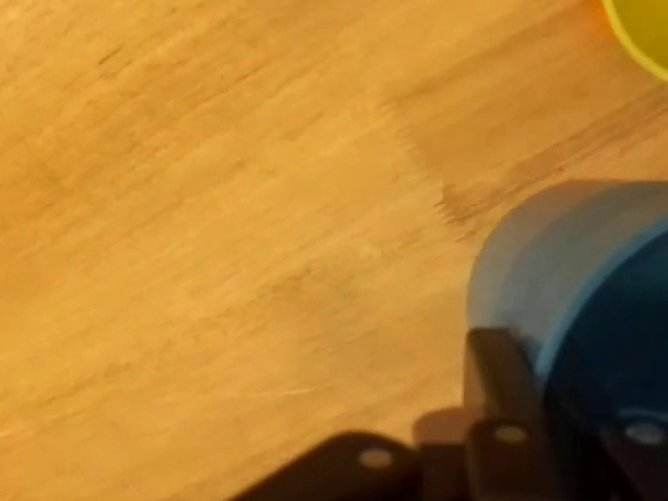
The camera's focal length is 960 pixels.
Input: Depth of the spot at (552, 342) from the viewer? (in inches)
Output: 6.0 in
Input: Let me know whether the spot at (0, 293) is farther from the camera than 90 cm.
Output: nope
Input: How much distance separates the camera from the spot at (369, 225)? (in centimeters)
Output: 40.5 cm
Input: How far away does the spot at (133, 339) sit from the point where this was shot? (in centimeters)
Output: 43.6 cm
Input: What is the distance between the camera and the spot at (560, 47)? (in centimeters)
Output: 36.8 cm
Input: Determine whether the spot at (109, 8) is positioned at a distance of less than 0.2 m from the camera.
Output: nope
